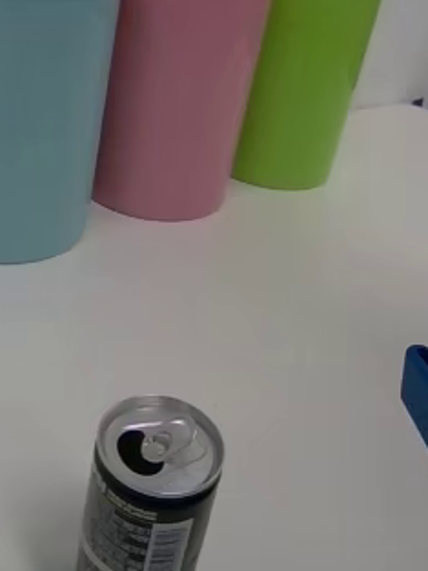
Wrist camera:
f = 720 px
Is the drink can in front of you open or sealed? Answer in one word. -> Open
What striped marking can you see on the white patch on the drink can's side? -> A barcode
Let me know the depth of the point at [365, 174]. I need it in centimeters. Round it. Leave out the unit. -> 85
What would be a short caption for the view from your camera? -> Drink can and colourful cylinders
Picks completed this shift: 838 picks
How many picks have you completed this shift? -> I have completed 838 picks this shift.
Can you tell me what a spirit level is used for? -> A spirit level is used to check whether a surface is perfectly horizontal or vertical.
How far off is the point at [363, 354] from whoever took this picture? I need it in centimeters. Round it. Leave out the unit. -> 56
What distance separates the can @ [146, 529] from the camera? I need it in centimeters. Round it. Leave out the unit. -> 29
